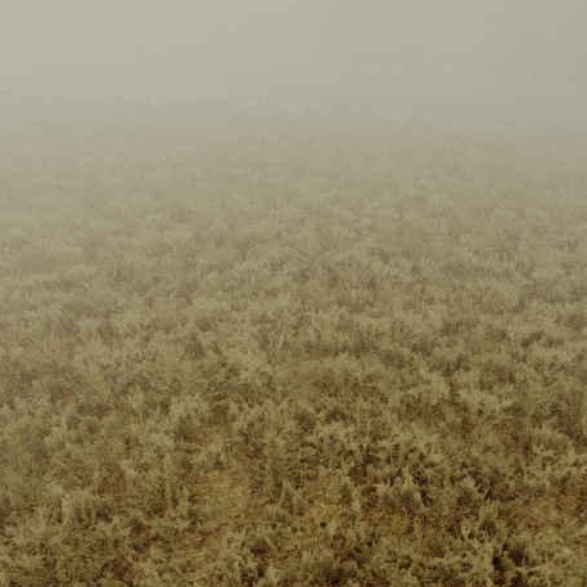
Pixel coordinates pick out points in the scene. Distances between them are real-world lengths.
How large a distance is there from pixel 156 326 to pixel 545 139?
68.2 ft

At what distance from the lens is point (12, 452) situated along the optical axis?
13.9ft

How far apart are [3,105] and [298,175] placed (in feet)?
61.8

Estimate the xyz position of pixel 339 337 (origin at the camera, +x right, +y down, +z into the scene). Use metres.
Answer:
(0.69, 0.65, 5.90)

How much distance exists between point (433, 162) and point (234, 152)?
7145 mm

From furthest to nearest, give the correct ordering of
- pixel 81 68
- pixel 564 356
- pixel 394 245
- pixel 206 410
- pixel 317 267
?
pixel 81 68 → pixel 394 245 → pixel 317 267 → pixel 564 356 → pixel 206 410

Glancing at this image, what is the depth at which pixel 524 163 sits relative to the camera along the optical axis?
49.1ft

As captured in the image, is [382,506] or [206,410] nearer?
[382,506]

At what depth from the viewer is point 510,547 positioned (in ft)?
10.7

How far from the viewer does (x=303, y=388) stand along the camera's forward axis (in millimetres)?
5319

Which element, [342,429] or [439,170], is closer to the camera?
[342,429]

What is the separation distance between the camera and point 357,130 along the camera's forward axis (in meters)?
19.3

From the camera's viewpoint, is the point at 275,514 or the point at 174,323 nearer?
the point at 275,514

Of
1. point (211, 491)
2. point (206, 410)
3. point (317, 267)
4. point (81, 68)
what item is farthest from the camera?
point (81, 68)

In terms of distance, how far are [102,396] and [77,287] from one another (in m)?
3.12

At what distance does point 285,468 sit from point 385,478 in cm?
103

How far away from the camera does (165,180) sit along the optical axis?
39.6ft

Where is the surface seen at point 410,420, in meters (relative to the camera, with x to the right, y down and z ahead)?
(1.45, 1.57, 4.83)

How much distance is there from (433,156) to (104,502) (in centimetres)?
1544

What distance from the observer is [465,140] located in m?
18.6
